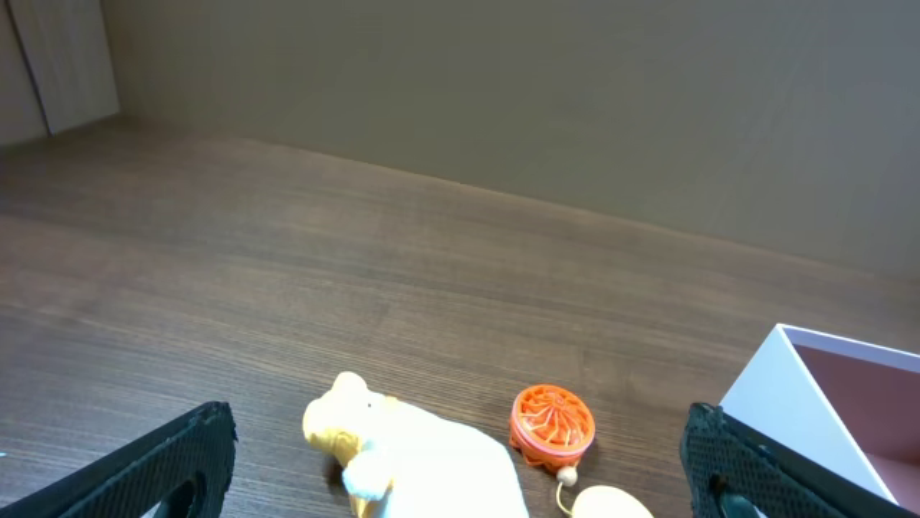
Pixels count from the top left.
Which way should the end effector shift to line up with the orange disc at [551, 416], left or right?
Hmm, right.
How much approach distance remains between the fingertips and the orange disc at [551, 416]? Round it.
About 15 cm, forward only.
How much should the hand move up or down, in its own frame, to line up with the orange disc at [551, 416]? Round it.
Move the gripper 14 cm down.
